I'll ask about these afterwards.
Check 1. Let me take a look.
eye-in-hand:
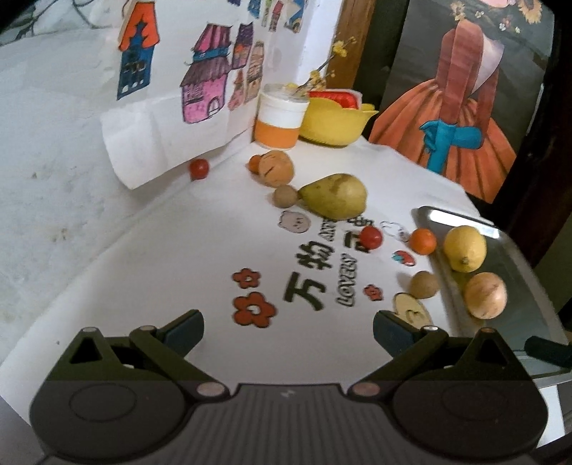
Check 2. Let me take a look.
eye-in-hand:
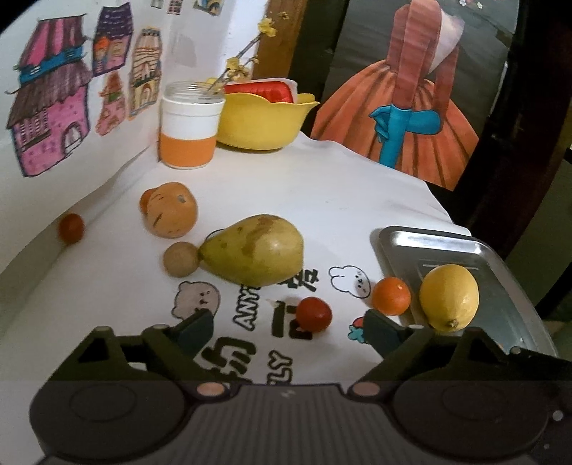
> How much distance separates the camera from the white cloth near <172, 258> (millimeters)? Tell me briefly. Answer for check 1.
Around 199 millimetres.
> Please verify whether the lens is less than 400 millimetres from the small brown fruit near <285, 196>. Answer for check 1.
Yes
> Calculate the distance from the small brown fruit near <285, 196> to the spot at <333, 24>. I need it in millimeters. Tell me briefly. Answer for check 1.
Looks like 550 millimetres.
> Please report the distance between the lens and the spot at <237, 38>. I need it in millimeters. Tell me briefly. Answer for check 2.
421 millimetres, roughly.
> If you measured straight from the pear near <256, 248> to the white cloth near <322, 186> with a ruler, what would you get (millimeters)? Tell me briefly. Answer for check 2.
About 232 millimetres.
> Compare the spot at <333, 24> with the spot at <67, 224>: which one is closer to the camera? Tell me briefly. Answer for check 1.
The spot at <67, 224>, by the look of it.
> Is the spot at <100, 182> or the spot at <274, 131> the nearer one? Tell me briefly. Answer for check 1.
That would be the spot at <100, 182>.
